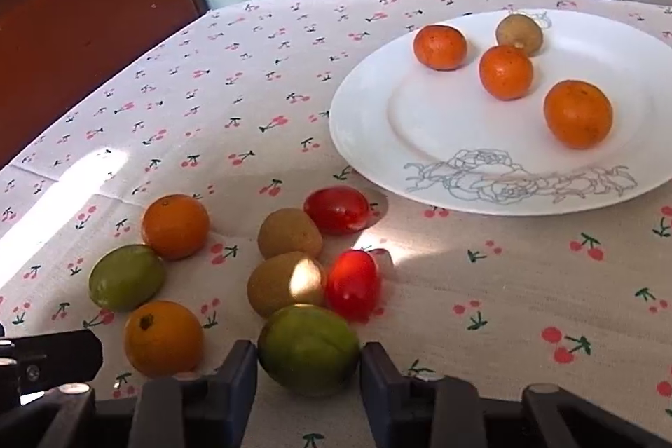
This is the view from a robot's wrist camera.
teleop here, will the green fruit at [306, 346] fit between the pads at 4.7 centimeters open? Yep
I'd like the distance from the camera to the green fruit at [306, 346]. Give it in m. Roughly 0.141 meters
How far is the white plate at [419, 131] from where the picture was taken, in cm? Roughly 26.0 centimeters
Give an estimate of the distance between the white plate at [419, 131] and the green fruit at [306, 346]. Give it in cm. Roughly 15.6 centimeters
